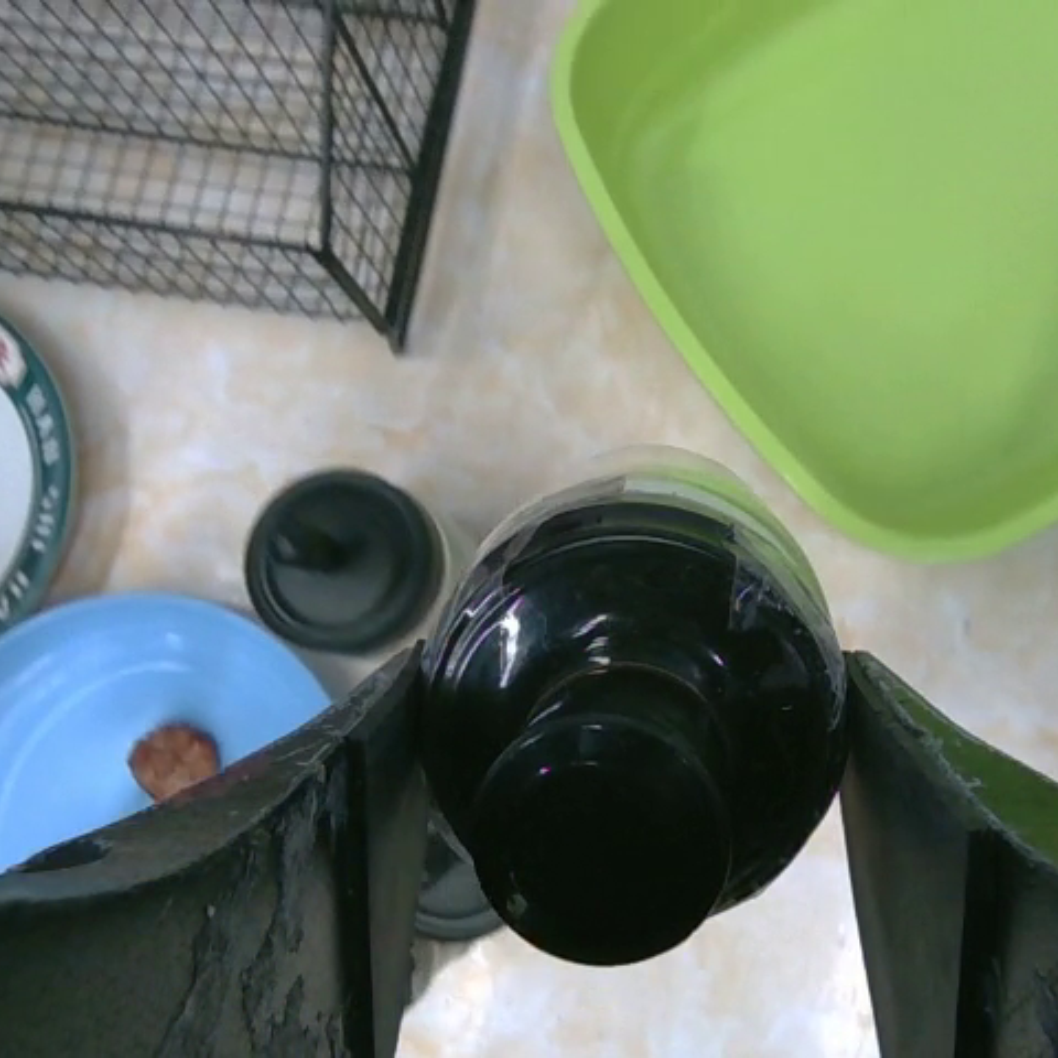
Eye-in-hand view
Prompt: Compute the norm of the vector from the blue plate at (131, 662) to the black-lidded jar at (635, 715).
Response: approx 380 mm

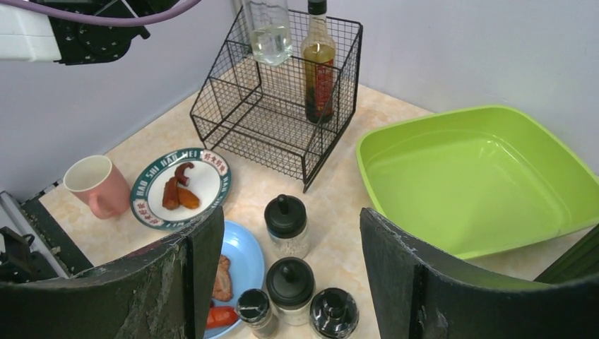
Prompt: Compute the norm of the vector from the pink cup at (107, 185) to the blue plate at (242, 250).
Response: approx 265 mm

